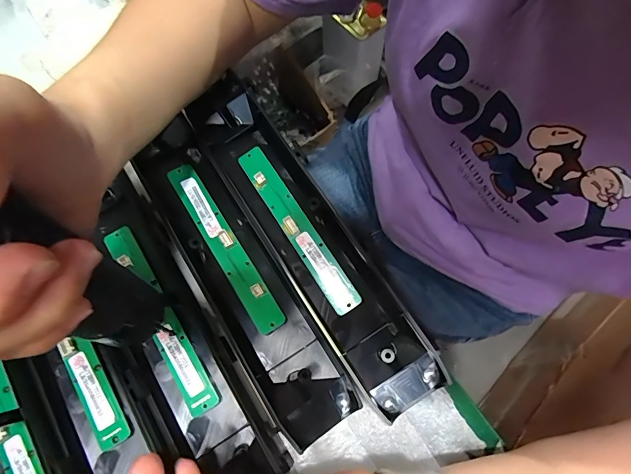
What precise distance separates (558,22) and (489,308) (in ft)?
1.066

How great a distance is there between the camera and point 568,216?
239mm

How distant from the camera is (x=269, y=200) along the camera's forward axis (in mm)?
278

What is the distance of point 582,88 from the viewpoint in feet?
0.615

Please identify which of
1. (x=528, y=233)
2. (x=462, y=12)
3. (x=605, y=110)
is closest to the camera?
(x=605, y=110)

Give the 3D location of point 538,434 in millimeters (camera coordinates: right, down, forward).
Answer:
(381, 338, 656)

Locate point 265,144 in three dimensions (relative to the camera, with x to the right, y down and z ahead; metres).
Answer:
(-0.039, -0.074, 0.305)

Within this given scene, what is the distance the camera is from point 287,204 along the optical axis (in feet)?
0.903

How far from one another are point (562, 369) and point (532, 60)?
0.722 m

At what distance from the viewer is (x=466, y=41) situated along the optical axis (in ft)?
0.730

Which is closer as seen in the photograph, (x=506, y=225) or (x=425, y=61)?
(x=425, y=61)

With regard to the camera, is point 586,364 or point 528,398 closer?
point 586,364

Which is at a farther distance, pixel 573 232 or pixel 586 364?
pixel 586 364

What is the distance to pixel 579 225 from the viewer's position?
0.238 meters

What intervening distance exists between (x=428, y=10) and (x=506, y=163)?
0.108m

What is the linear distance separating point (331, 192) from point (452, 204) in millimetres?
184

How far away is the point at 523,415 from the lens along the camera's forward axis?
2.421 ft

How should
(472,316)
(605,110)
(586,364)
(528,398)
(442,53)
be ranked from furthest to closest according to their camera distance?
(528,398) > (586,364) > (472,316) > (442,53) > (605,110)

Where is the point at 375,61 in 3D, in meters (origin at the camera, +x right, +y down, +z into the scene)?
(0.199, -0.583, 1.273)

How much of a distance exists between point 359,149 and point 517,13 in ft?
1.020

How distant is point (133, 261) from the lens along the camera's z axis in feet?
0.865

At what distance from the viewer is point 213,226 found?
271 mm

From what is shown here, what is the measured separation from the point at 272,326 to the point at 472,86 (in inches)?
7.78
